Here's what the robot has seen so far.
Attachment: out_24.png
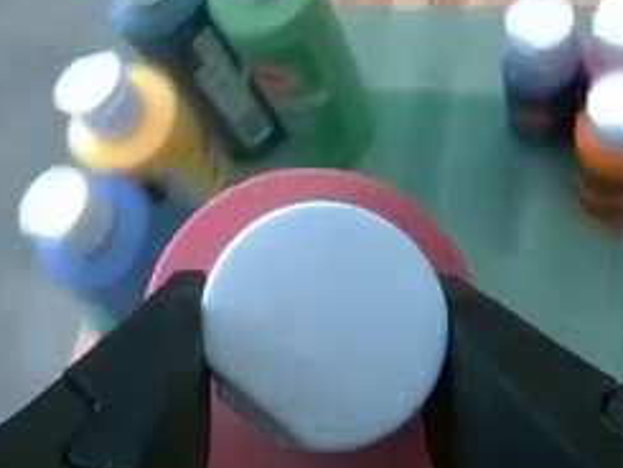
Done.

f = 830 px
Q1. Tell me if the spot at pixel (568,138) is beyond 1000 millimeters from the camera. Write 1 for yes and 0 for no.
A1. 0

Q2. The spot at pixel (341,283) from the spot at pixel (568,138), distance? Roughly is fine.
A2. Around 342 millimeters.

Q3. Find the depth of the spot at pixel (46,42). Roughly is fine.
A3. Around 1670 millimeters.

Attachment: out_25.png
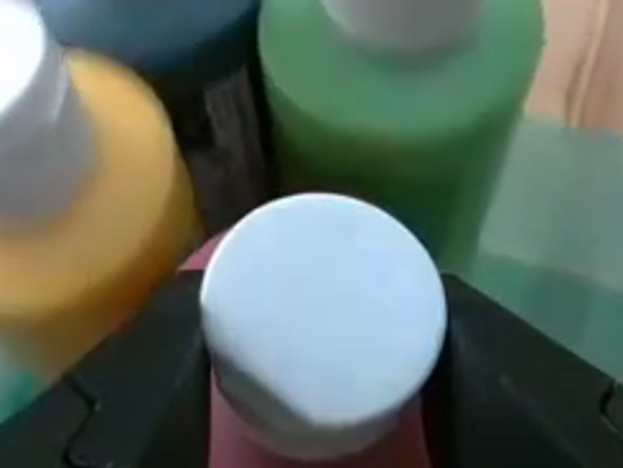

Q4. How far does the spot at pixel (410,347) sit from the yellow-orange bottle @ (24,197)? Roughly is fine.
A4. Around 60 millimeters.

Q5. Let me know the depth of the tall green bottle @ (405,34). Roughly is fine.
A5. Around 129 millimeters.

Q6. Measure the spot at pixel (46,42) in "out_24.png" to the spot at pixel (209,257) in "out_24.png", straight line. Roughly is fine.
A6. Around 1694 millimeters.

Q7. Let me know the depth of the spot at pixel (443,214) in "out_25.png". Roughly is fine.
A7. Around 166 millimeters.

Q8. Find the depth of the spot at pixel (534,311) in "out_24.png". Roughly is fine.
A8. Around 410 millimeters.

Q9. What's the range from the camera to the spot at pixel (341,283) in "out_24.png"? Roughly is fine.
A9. Around 97 millimeters.

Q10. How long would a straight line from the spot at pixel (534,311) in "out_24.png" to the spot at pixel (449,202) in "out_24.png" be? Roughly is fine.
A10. Around 72 millimeters.

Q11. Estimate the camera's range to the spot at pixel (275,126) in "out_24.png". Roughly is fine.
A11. Around 421 millimeters.

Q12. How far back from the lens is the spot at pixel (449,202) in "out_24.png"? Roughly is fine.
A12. Around 440 millimeters.

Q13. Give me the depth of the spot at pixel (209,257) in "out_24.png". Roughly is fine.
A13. Around 117 millimeters.

